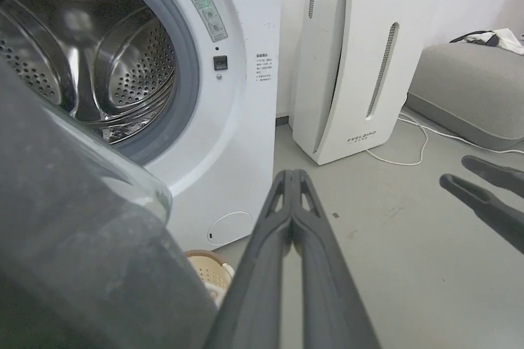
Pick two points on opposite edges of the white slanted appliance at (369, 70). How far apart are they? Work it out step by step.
Real size ≈ 39.1 cm
Edge pixels: (298, 61), (412, 76)
Apparent size = √((412 − 298)² + (76 − 61)²) = 115 px
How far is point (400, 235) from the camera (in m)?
0.780
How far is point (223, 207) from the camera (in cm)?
57.9
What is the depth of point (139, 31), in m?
0.605
